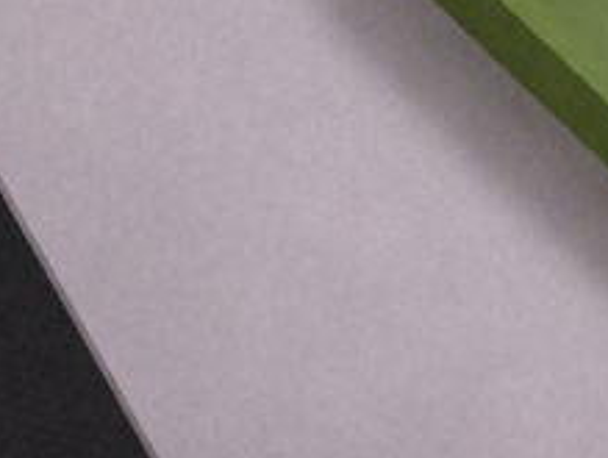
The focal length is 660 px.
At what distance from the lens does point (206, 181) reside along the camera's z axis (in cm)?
13.0

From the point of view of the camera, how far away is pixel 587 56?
0.102m

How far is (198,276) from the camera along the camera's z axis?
0.422 feet

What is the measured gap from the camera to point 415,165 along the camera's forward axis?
12.6cm

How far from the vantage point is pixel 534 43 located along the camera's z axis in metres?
0.106

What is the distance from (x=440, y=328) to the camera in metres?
0.123
